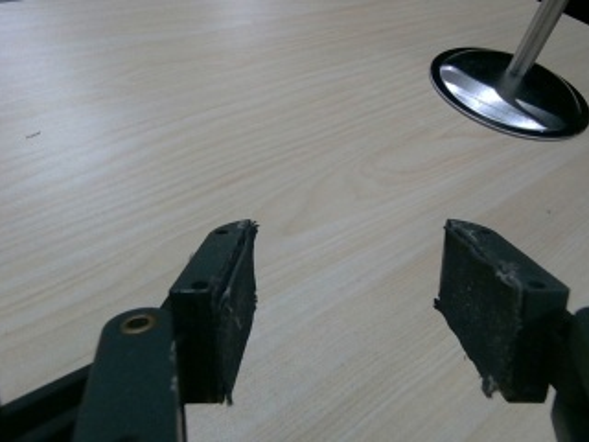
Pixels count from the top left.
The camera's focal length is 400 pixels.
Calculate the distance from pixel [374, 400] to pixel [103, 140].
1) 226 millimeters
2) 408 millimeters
1

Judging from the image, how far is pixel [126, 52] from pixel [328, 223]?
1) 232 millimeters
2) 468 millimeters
1

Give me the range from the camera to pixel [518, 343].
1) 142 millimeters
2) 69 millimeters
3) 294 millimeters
2

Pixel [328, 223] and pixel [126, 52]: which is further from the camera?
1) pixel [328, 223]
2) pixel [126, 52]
2

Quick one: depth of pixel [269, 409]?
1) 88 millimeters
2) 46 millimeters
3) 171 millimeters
3

